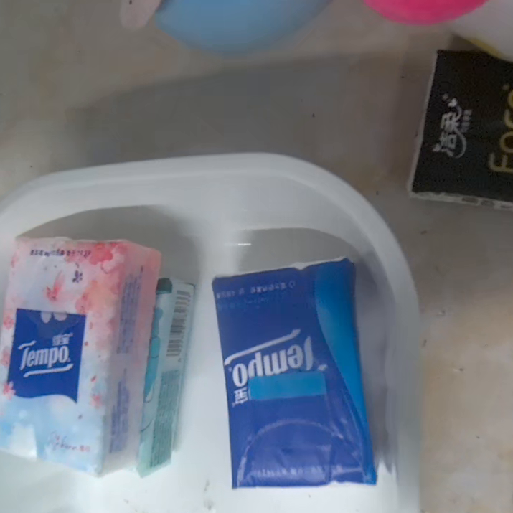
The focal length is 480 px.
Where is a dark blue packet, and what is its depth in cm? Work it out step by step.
Position in the image: (289, 333)
Opposite edges: (226, 384), (360, 371)
Size in the image = √((360 - 226)² + (384 - 371)²) = 135 px
Physical size ≈ 4.6 cm
Depth = focal length × physical size / size in the image = 480 × 4.6 / 135 = 16.4 cm
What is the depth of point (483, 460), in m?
0.18
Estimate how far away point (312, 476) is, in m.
0.16
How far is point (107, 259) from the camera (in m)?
0.16
